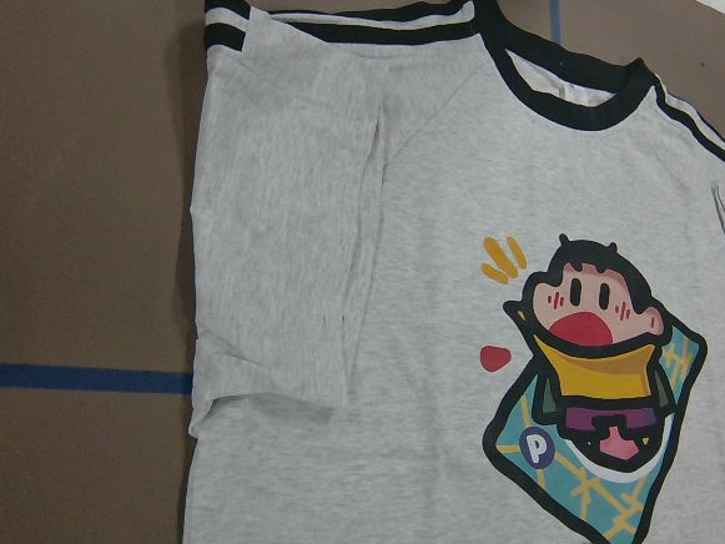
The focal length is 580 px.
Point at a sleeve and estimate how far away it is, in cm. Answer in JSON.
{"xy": [290, 154], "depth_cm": 33.8}
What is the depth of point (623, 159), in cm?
47.4
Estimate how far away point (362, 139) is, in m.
0.363
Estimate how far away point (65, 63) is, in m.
0.295
